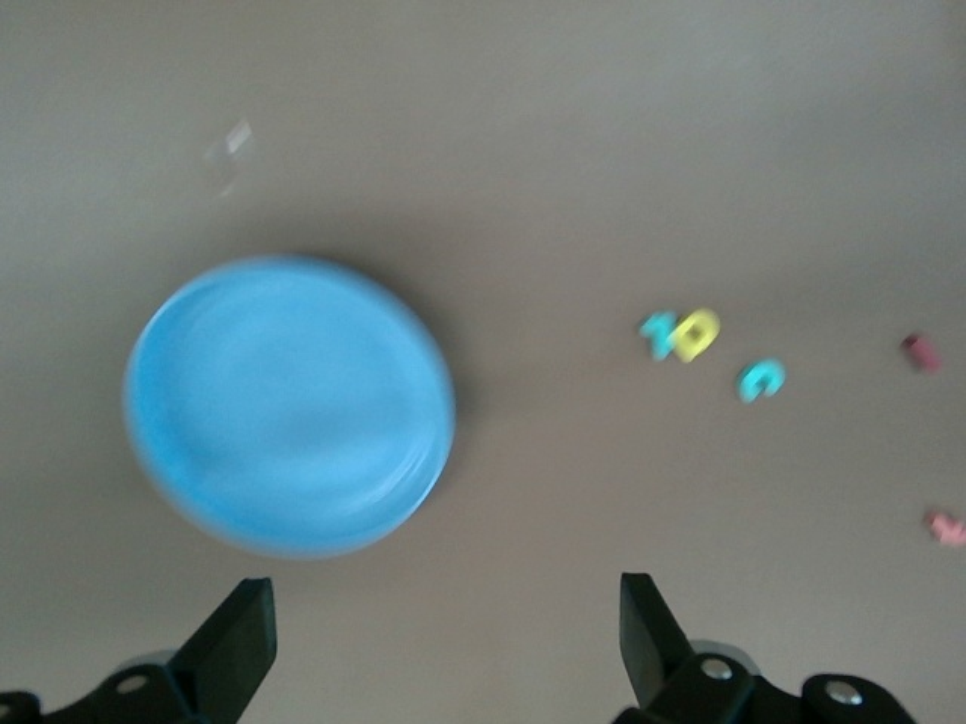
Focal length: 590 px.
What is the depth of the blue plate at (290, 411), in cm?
36.3
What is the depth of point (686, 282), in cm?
36.3
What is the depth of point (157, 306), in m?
0.359
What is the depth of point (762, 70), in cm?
32.2
